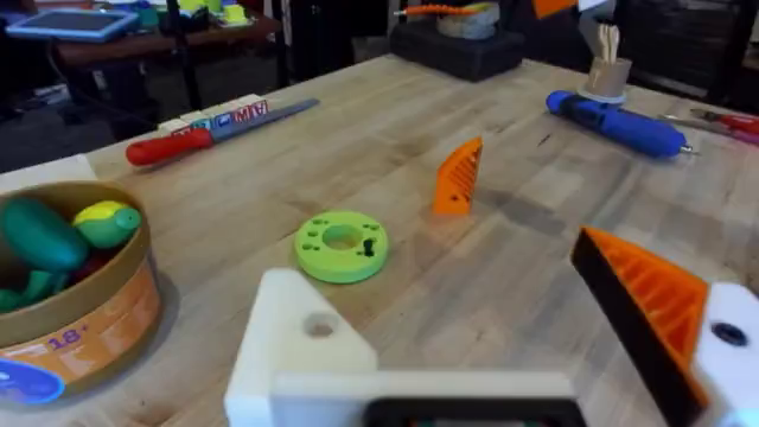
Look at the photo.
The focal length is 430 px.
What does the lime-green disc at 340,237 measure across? ~8.6 centimetres
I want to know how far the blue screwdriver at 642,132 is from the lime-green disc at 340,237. ~45.4 centimetres
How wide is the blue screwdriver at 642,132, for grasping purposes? ~4.4 centimetres
